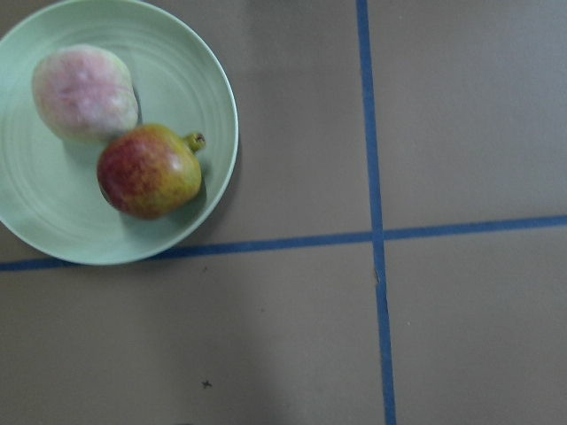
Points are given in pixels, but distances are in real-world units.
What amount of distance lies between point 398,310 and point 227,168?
20.3 cm

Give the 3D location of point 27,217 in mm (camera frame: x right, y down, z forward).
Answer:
(-224, 5, 355)

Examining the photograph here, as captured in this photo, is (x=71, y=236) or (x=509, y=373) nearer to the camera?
(x=71, y=236)

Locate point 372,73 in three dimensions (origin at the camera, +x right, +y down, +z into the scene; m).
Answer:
(0.081, -0.127, 0.377)

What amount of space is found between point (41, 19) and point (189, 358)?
322mm

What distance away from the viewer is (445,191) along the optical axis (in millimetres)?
379

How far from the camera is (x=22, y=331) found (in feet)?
1.232

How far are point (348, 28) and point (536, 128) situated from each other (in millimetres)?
197

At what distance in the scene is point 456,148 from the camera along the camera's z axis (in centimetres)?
37.8

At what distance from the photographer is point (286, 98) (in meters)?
0.375

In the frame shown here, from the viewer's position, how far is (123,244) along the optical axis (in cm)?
35.5

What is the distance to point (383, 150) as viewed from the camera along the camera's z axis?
377 mm

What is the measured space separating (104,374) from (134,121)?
0.231m

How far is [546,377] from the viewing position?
38.2cm

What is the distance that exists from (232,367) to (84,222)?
18.7cm

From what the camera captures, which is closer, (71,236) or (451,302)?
(71,236)

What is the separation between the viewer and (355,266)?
0.378 meters

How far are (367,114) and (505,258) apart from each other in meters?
0.185

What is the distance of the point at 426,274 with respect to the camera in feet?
1.244

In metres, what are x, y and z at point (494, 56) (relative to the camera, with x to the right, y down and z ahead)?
(0.194, -0.143, 0.378)
